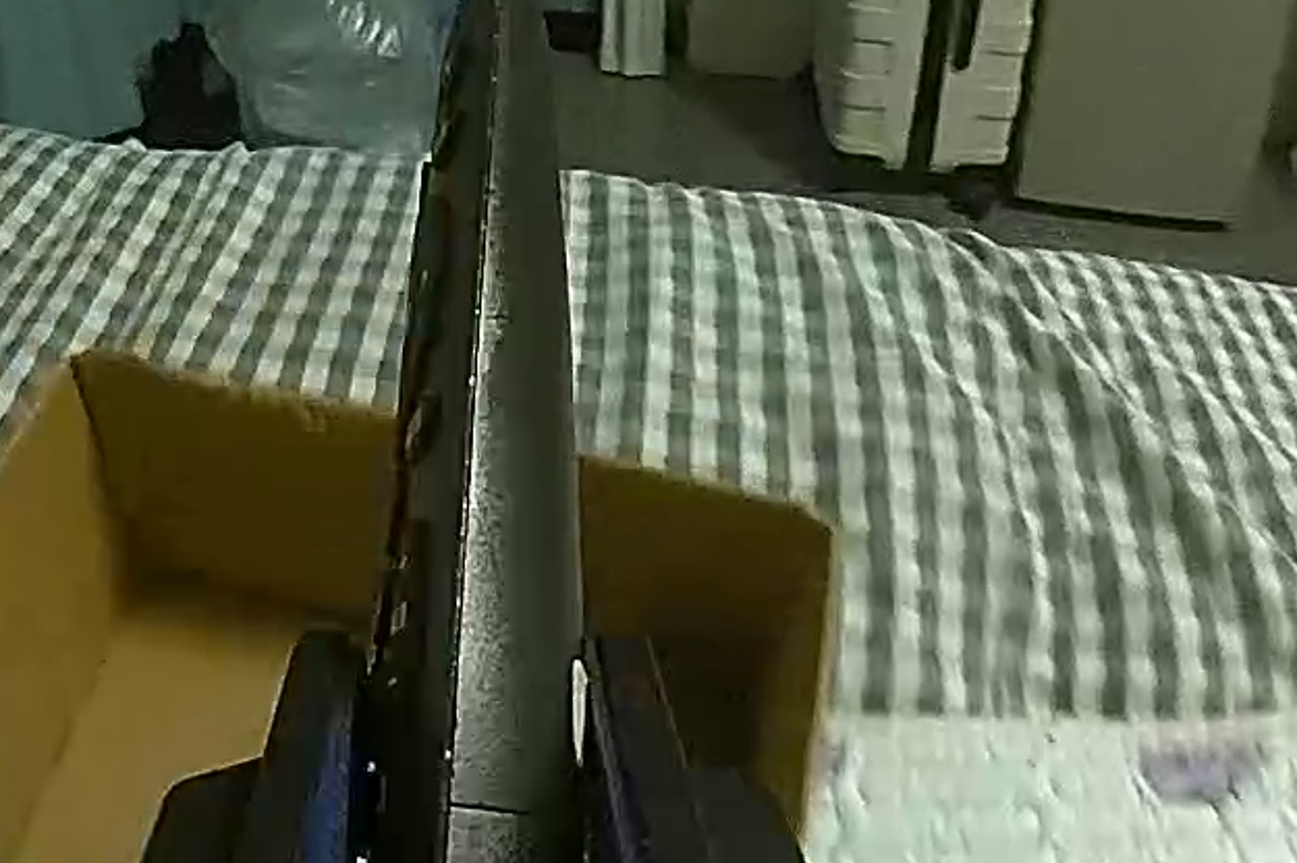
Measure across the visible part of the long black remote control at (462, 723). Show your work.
Real size ≈ 1.9 cm
Edges: (357, 720), (577, 728)
Size in pixels = √((577 − 357)² + (728 − 720)²) = 220 px
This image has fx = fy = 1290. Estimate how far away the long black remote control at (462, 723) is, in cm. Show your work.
Distance from the camera = focal length × real size / size in pixels = 1290 × 1.9 / 220 = 11.1 cm
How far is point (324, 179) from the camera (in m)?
0.602
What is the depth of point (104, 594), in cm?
40.1
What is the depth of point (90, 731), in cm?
39.0
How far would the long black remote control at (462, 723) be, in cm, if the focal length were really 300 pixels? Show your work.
Distance from the camera = focal length × real size / size in pixels = 300 × 1.9 / 220 = 2.6 cm
